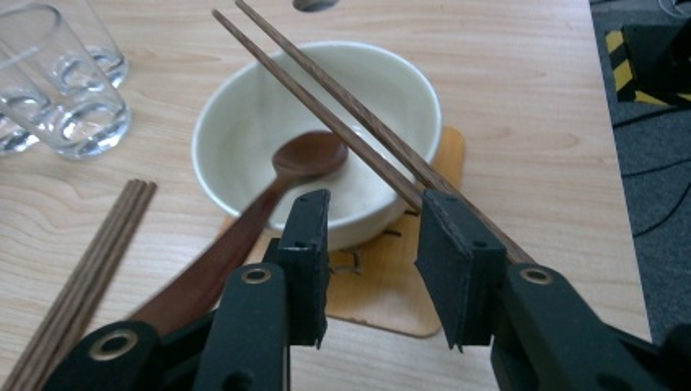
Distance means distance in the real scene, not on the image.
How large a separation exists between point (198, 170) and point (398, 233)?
11.2 cm

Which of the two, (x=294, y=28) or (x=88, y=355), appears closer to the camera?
(x=88, y=355)

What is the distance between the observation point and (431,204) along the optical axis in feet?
0.307

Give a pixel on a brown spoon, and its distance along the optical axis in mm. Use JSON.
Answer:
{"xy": [305, 155], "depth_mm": 208}

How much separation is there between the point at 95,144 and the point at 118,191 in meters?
0.050

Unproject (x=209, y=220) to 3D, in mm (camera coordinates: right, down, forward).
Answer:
(-88, 17, 231)

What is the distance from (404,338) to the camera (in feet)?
0.582

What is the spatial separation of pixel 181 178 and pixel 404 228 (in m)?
0.162

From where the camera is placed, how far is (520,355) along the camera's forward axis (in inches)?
2.57

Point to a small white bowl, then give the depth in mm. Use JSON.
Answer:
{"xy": [245, 123], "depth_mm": 205}

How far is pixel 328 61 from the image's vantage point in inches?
8.14

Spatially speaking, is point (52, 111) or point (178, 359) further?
point (52, 111)

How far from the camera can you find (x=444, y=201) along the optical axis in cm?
9.3

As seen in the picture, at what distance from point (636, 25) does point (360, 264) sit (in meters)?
1.437

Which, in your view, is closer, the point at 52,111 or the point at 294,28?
the point at 52,111

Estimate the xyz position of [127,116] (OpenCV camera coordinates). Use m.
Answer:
(-0.179, -0.065, 0.290)

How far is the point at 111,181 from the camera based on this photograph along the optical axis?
0.853 ft

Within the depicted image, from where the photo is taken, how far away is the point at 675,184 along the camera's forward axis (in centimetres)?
84.9

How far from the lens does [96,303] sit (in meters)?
0.208

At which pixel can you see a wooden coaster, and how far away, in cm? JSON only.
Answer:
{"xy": [383, 300], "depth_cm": 18.6}
